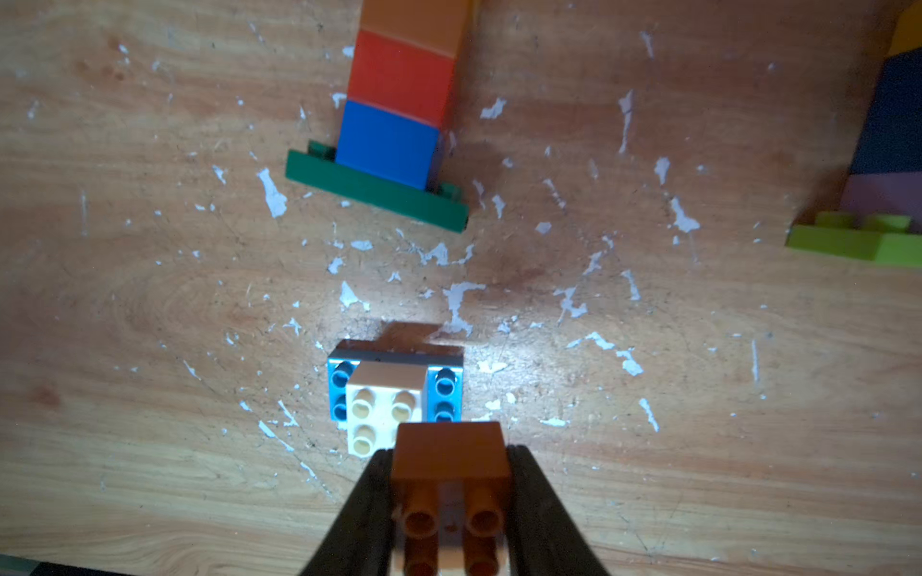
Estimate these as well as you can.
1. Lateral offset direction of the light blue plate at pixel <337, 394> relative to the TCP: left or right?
left
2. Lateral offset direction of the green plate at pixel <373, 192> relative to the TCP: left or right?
left
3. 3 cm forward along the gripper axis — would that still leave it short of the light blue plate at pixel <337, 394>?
yes
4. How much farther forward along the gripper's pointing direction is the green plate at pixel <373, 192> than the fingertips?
4.9 cm
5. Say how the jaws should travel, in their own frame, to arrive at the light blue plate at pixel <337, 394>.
left by 5.5 cm, then down by 2.6 cm, then forward by 5.2 cm
